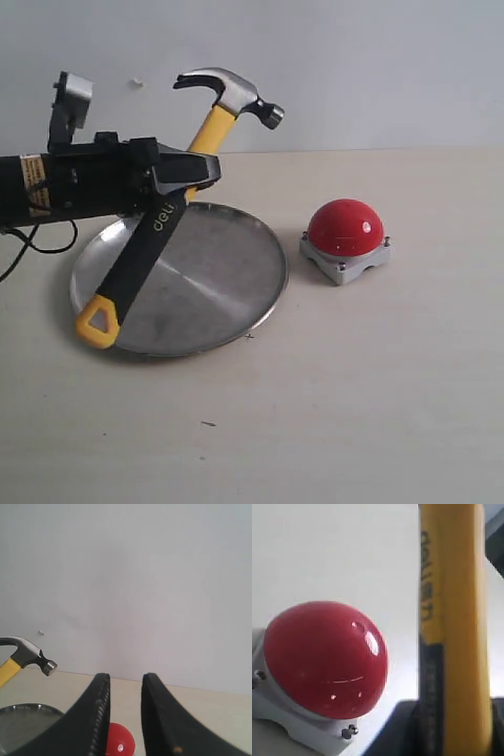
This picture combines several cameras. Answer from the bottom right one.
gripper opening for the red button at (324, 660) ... 85 millimeters
